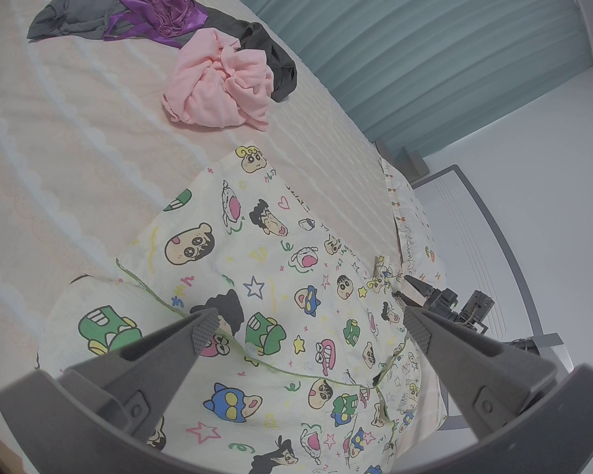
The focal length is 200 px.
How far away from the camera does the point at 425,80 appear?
0.923 metres

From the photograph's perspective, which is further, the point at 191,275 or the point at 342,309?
the point at 342,309

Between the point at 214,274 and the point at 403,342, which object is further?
the point at 403,342

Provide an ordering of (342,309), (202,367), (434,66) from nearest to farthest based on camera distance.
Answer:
(202,367) < (342,309) < (434,66)

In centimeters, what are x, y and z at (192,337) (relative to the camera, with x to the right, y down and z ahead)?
(-4.4, 4.3, 7.4)

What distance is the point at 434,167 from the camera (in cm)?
124.8

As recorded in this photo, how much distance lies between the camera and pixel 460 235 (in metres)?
0.857

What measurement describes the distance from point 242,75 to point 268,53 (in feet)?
0.516

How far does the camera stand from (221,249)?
0.203m

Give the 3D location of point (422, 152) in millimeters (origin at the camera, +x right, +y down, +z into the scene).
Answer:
(1077, -706, 1385)

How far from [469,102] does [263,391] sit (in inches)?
74.91

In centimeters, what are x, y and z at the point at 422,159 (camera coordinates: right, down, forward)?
(102.3, -61.5, 132.9)

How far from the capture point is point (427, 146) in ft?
4.371

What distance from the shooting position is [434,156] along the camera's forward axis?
51.06 inches

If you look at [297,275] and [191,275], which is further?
[297,275]

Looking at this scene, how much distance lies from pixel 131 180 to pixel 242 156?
0.145 meters

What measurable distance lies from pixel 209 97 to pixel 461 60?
165.6 centimetres

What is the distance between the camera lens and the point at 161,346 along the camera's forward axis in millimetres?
54

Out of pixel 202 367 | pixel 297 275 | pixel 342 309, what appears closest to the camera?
pixel 202 367

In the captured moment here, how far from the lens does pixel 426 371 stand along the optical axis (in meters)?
0.515

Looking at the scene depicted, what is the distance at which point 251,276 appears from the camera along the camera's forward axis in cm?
21.9

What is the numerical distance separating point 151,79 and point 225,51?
0.376 feet

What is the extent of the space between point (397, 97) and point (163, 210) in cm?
156.7
